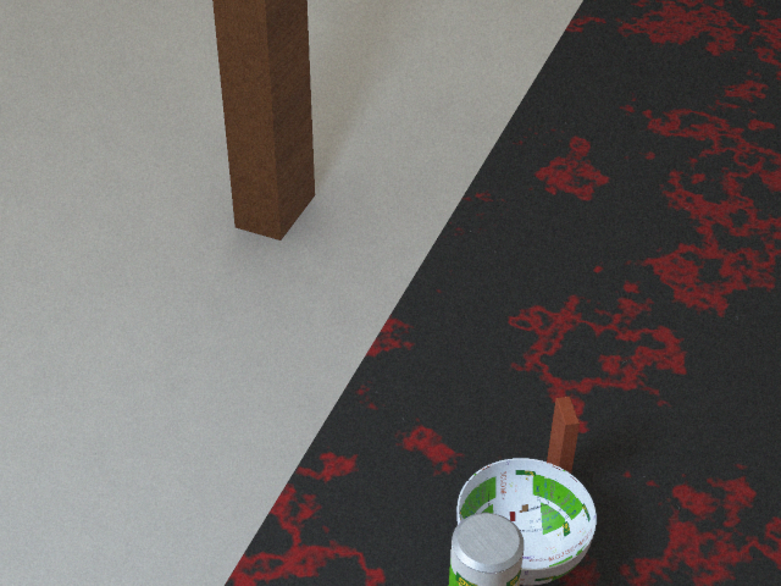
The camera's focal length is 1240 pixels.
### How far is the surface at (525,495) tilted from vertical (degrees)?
approximately 37 deg

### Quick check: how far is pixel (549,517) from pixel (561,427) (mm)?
approximately 80 mm

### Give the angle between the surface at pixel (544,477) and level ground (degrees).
approximately 77 deg

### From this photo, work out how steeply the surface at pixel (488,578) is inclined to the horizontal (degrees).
approximately 89 deg

